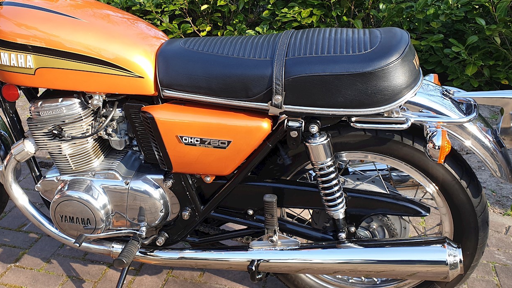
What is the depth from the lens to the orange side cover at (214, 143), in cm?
158.6
